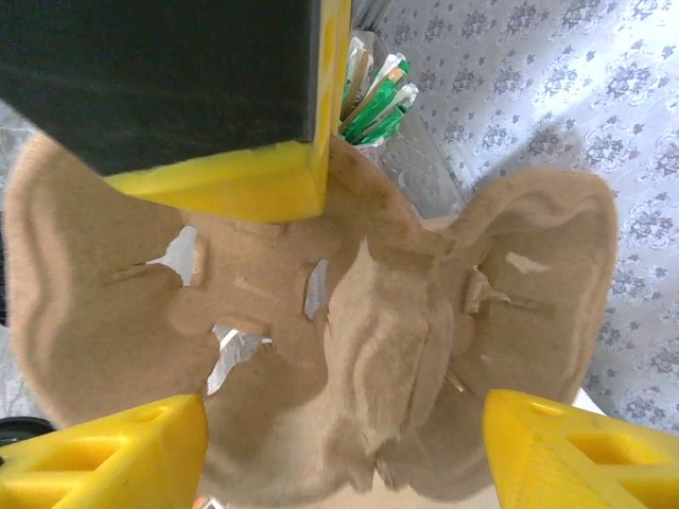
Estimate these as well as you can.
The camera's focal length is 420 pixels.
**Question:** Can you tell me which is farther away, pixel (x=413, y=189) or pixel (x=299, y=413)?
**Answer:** pixel (x=413, y=189)

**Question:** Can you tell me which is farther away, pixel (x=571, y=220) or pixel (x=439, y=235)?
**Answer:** pixel (x=571, y=220)

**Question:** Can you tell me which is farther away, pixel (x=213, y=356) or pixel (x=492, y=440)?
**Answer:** pixel (x=213, y=356)

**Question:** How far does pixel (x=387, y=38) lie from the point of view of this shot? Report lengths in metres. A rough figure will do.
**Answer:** 0.84

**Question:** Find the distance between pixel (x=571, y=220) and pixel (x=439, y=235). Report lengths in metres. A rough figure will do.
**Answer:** 0.07

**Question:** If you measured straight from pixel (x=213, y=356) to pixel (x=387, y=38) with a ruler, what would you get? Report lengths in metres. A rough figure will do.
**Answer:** 0.86

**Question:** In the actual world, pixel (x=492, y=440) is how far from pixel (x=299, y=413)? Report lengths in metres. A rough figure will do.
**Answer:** 0.05

